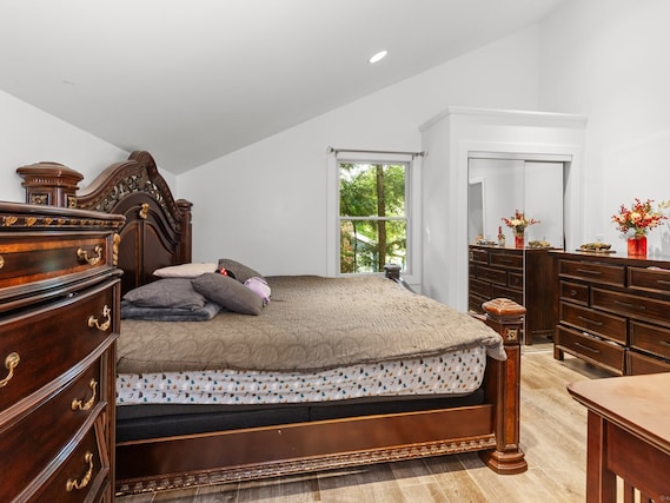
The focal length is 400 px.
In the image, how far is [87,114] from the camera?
196 cm

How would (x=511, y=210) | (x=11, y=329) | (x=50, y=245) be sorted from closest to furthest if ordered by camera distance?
(x=11, y=329), (x=50, y=245), (x=511, y=210)

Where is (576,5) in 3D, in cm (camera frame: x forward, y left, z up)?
(405, -250, 254)

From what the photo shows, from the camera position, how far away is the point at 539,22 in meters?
4.61

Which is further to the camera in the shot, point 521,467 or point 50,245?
point 521,467

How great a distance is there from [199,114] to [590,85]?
3775 millimetres

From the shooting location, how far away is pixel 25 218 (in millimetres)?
680

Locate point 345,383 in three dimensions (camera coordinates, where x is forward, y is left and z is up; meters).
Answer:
(1.69, -0.05, -0.56)

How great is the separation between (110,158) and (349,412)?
2041mm

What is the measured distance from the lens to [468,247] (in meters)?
3.99

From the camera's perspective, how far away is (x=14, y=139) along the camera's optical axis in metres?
1.56

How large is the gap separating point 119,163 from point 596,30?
4432 mm

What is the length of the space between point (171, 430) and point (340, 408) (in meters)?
0.70

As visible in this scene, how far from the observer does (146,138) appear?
2.62 meters

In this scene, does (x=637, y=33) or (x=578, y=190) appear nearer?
(x=637, y=33)

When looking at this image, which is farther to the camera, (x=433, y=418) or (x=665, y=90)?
(x=665, y=90)

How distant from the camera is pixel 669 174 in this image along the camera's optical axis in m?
3.12

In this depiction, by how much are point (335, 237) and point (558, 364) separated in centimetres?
241

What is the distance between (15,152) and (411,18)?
2528 millimetres

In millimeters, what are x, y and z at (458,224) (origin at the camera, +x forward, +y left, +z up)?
(3926, -1231, 269)

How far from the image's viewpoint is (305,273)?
169 inches

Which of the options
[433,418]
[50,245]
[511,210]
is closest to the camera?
[50,245]

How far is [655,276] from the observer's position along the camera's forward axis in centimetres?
254
